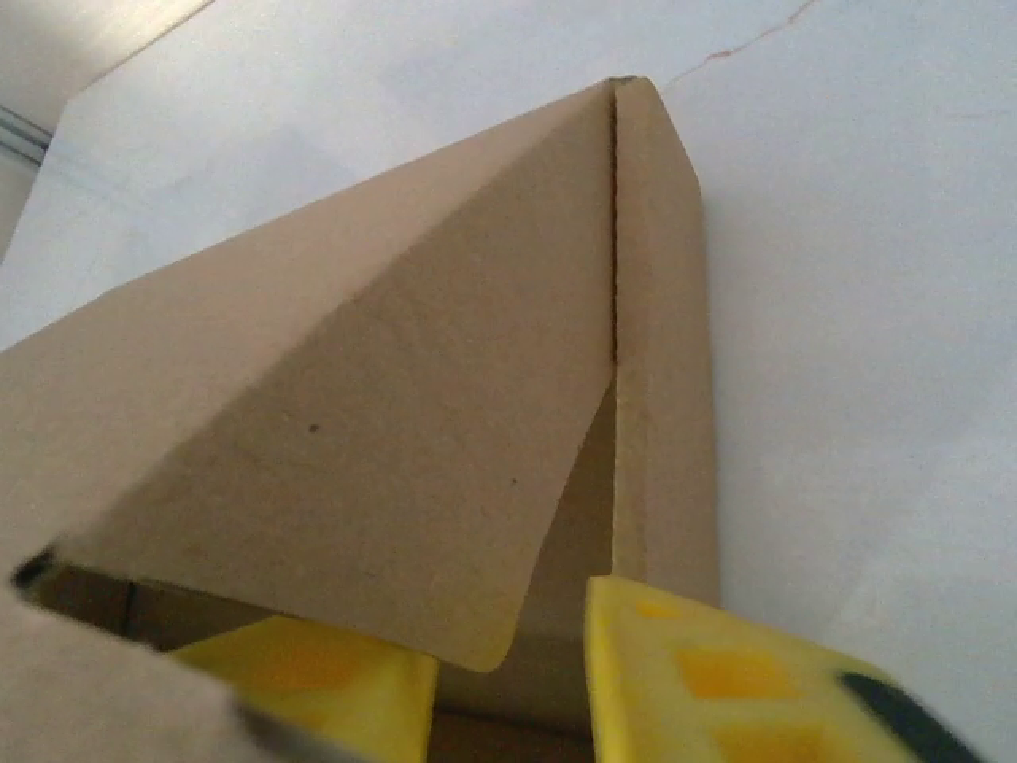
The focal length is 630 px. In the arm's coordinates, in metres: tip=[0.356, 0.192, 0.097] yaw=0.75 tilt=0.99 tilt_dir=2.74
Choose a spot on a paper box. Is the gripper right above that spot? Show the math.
Paper box: pixel (407, 409)
Where the gripper would land: (514, 604)
Error right in the image: about 0.001 m
Error up in the image: about 0.023 m
Image right, in the arm's axes = (cos(yaw), sin(yaw)) = (cos(0.75), sin(0.75)) = (0.732, 0.682)
Image up, in the arm's axes = (-sin(yaw), cos(yaw)) = (-0.682, 0.732)
Move = error right * image right + error up * image up = 0.001 * (0.732, 0.682) + 0.023 * (-0.682, 0.732) = (-0.015, 0.018) m
New position = tip + move = (0.356, 0.192) + (-0.015, 0.018) = (0.341, 0.210) m
Length of the move = sqrt((-0.015)^2 + 0.018^2) = 0.023 m
Lined up (within 0.02 m)? 0.023 >= 0.02, so no
